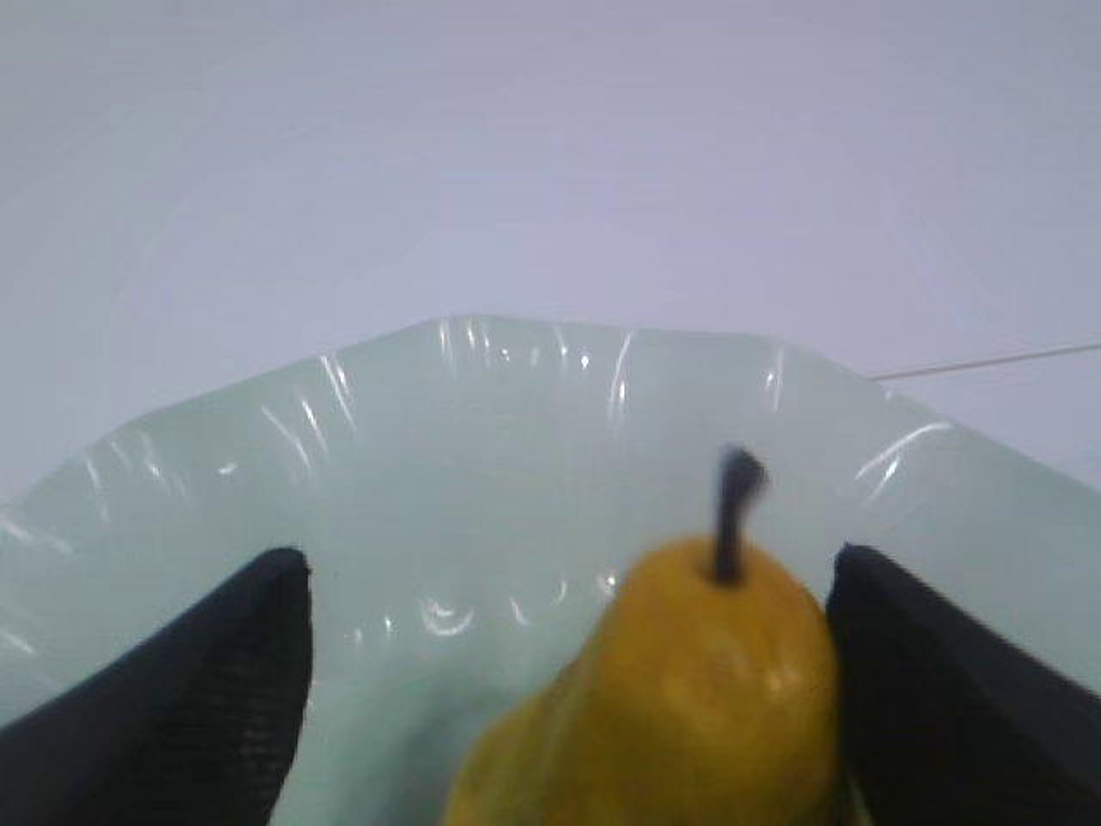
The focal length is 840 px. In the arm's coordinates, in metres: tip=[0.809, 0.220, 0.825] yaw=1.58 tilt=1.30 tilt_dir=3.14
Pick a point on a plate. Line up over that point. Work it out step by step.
Plate: pixel (449, 448)
Where the gripper would land: below the picture
Offset right in the picture ≈ -0.023 m
Offset up in the picture ≈ 0.065 m
Picture right, in the arm's axes = (cos(yaw), sin(yaw)) = (cos(1.58), sin(1.58)) = (-0.009, 1.000)
Picture up, in the arm's axes = (-sin(yaw), cos(yaw)) = (-1.000, -0.009)
Move = offset right · picture right + offset up · picture up = -0.023 · (-0.009, 1.000) + 0.065 · (-1.000, -0.009) = (-0.065, -0.024) m
New position = tip + move = (0.809, 0.220) + (-0.065, -0.024) = (0.744, 0.196) m
Length of the move = √((-0.065)² + (-0.024)²) = 0.069 m
Lined up before the move (within 0.02 m)? 0.069 ≥ 0.02, so no
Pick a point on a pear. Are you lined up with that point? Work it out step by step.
Pear: pixel (688, 706)
Where the gripper would land: below the picture
Offset right in the picture ≈ 0.011 m
Offset up in the picture ≈ -0.028 m, after correcting for the viewing angle (in raw pixels, the point is above the landing spot)
Picture right, in the arm's axes = (cos(yaw), sin(yaw)) = (cos(1.58), sin(1.58)) = (-0.009, 1.000)
Picture up, in the arm's axes = (-sin(yaw), cos(yaw)) = (-1.000, -0.009)
Move = offset right · picture right + offset up · picture up = 0.011 · (-0.009, 1.000) + (-0.028) · (-1.000, -0.009) = (0.028, 0.011) m
New position = tip + move = (0.809, 0.220) + (0.028, 0.011) = (0.837, 0.231) m
Length of the move = √(0.028² + 0.011²) = 0.030 m
Lined up (within 0.02 m)? 0.030 ≥ 0.02, so no
